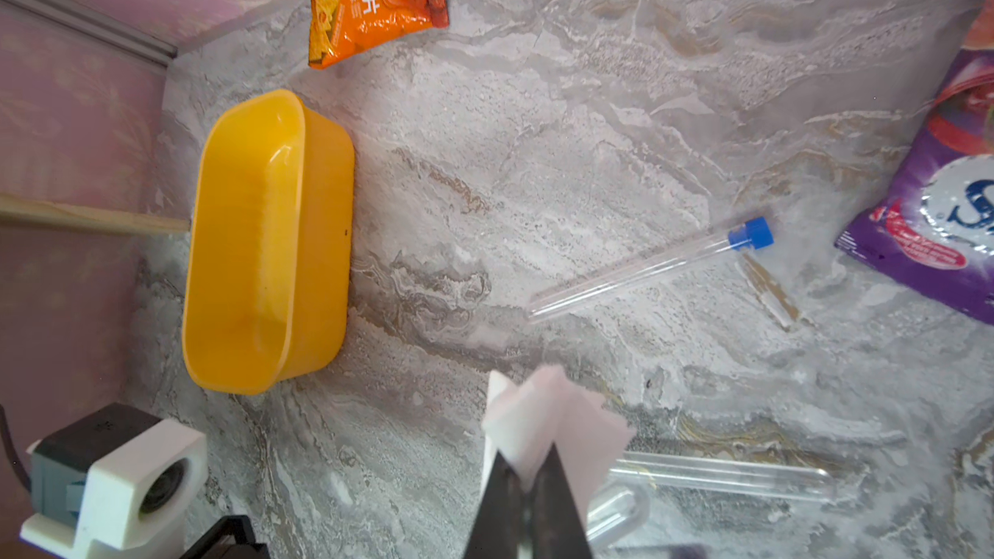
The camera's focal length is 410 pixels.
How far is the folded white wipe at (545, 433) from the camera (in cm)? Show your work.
Real span ≈ 2.4 cm
Edges: (520, 479), (574, 383)
Apparent span = √((574 − 520)² + (479 − 383)²) = 110 px
Distance = focal length × real span / apparent span = 410 × 2.4 / 110 = 8.9 cm
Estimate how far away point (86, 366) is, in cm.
58.3
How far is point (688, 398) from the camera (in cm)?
24.3
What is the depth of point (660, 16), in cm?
28.0
